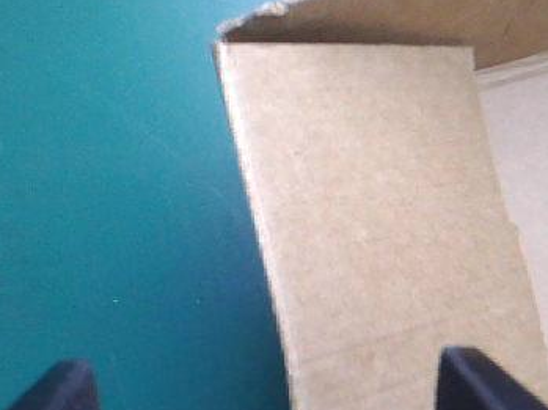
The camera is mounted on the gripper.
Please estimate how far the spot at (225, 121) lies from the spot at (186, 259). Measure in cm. 5.7 cm.
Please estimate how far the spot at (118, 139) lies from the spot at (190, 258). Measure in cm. 5.7 cm.
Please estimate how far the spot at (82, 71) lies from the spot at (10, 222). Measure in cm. 6.8 cm.
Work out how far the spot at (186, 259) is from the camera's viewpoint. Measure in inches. 11.9 in.
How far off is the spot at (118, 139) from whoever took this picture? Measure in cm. 31.1 cm.
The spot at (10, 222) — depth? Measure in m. 0.315 m.
